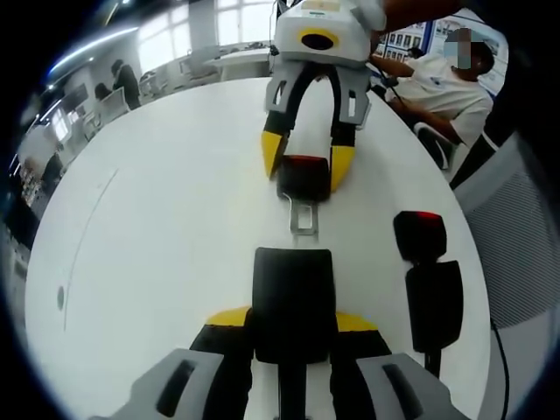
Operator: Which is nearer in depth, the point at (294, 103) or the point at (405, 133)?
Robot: the point at (294, 103)
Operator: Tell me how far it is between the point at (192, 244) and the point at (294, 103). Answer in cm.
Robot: 17.0 cm
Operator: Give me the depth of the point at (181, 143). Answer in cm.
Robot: 24.4 cm
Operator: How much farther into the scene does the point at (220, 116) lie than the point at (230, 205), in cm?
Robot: 11.1 cm
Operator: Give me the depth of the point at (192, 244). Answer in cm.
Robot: 15.3 cm
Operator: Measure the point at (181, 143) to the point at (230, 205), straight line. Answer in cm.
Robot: 17.4 cm
